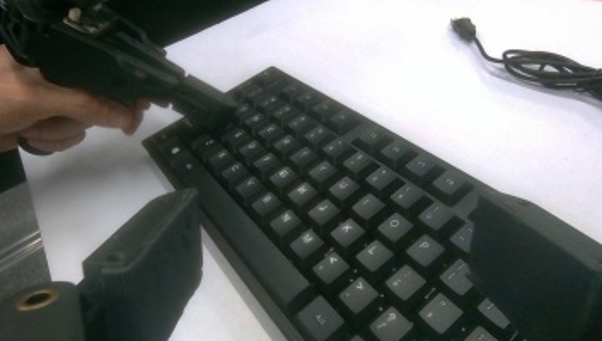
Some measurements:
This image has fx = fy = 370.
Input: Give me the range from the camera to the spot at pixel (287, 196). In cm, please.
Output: 21.1 centimeters
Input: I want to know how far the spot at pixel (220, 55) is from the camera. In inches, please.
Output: 15.6 inches
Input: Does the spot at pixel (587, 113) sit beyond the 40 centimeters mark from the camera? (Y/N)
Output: N
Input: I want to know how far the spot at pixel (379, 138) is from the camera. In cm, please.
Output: 22.8 centimeters
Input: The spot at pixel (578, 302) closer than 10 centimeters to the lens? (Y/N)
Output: Y
